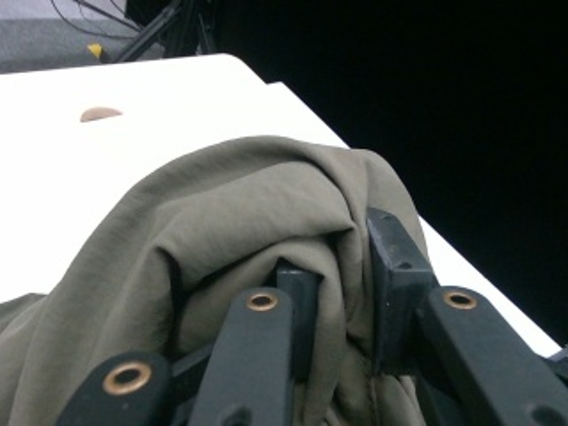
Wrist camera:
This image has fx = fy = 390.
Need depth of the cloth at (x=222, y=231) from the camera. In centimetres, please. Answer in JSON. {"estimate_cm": 8.6}
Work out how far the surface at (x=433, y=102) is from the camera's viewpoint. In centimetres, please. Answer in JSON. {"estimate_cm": 100.5}
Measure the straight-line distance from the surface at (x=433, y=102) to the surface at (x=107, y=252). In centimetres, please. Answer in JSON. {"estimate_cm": 105.9}
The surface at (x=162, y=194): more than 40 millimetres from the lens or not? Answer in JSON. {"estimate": true}
